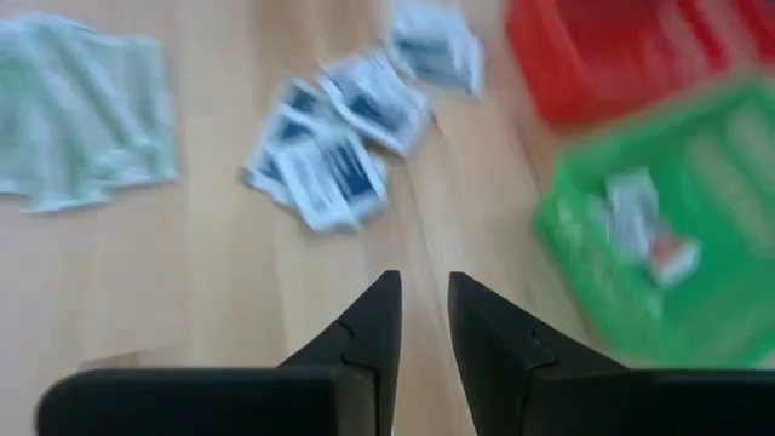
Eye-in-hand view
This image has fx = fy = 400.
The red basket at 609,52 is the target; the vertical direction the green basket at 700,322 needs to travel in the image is up.
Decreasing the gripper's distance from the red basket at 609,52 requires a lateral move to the right.
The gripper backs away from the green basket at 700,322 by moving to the left.
